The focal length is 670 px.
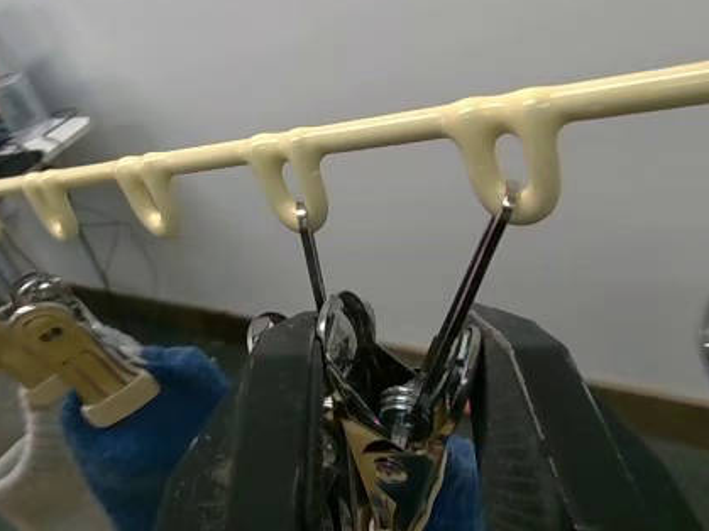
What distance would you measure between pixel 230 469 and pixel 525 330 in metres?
0.042

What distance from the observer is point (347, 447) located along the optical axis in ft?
0.305

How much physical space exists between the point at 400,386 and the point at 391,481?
0.015 m

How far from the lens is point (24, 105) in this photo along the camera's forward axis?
1.125 metres

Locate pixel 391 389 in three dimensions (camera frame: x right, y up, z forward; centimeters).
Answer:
(0.5, -1.7, 9.1)

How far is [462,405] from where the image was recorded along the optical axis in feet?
0.293

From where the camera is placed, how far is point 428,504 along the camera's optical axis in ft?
0.329

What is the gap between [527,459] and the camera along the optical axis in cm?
7.2

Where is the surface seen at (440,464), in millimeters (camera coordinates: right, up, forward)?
(13, -29, 98)

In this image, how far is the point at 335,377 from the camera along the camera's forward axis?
89 millimetres

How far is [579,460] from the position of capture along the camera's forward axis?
67 mm

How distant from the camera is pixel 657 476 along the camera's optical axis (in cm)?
6.7

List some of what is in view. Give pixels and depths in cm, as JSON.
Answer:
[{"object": "silver clip", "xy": [390, 438], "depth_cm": 9.2}]
